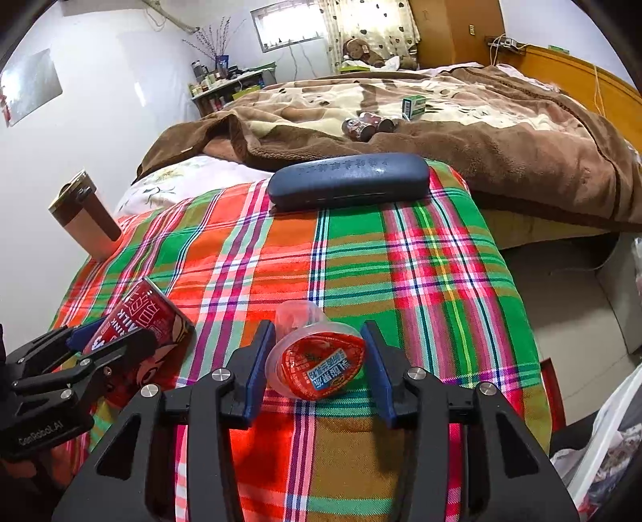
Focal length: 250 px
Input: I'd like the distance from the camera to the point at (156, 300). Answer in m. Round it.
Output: 0.13 meters
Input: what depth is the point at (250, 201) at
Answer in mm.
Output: 251 millimeters
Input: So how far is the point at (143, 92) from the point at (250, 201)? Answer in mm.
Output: 1833 millimeters
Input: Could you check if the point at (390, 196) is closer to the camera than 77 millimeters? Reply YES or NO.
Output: NO
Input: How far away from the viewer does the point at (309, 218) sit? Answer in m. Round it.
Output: 0.21 meters
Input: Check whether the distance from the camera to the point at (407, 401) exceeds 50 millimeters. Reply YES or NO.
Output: YES
